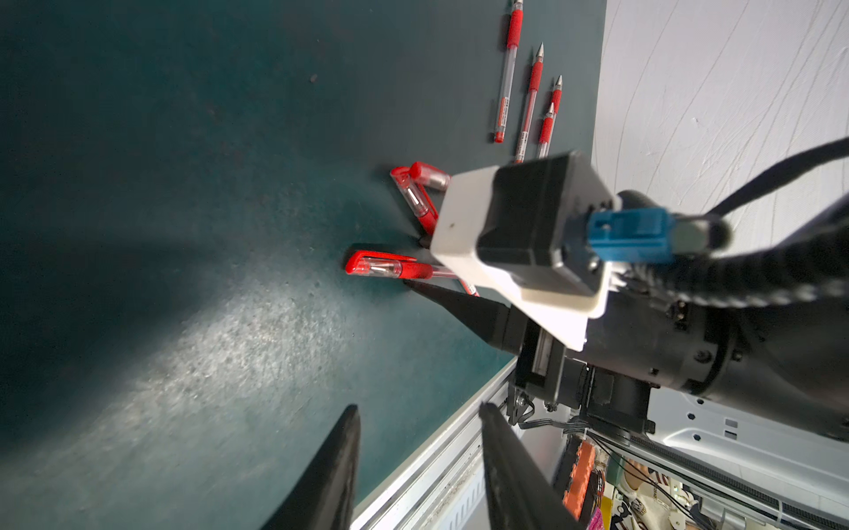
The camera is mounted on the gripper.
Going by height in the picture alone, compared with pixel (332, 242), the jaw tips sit lower.
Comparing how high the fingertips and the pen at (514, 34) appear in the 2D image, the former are lower.
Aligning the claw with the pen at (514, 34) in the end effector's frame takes 0.087 m to the right and 0.136 m up.
